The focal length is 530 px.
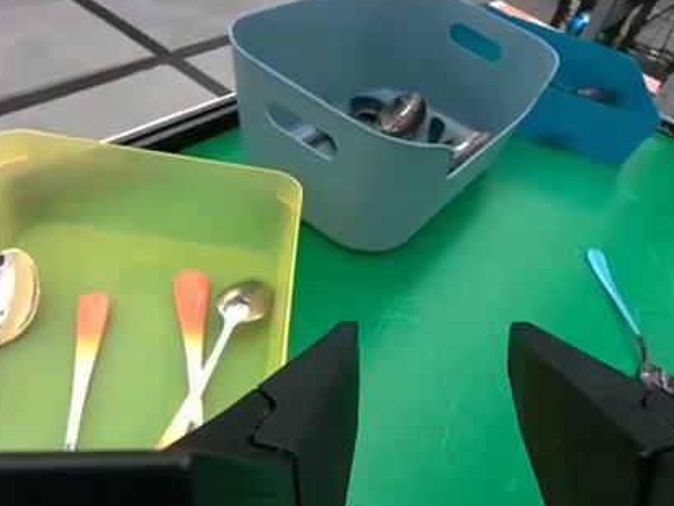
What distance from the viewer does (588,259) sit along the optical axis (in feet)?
1.488

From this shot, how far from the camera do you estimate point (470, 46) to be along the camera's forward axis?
0.518m

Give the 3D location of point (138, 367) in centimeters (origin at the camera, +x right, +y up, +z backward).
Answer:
(-11.1, -6.5, -31.0)

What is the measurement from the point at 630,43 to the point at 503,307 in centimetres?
281.9

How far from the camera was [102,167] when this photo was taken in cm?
34.5

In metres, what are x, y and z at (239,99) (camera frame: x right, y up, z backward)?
(-0.066, 0.106, -0.373)

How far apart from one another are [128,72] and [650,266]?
1.905 meters

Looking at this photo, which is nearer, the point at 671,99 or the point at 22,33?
the point at 671,99

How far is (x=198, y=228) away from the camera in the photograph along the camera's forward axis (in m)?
0.374

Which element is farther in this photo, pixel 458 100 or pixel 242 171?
pixel 458 100

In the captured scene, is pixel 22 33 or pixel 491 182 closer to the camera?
pixel 491 182

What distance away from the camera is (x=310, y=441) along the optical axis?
6.5cm

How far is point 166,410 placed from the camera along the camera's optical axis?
0.295 meters

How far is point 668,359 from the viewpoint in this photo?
38.9cm

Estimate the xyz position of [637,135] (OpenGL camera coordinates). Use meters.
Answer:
(0.325, 0.128, -0.543)

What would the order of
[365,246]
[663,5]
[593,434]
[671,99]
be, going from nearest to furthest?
[593,434] → [365,246] → [671,99] → [663,5]

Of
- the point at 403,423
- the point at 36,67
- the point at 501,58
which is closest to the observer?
the point at 403,423

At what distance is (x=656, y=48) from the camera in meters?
2.620

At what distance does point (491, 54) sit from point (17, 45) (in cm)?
195.7

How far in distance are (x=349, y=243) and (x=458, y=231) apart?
0.108 metres

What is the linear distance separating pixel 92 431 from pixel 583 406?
0.272m

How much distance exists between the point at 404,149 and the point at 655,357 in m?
0.260

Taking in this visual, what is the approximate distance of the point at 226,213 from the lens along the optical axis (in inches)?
14.36
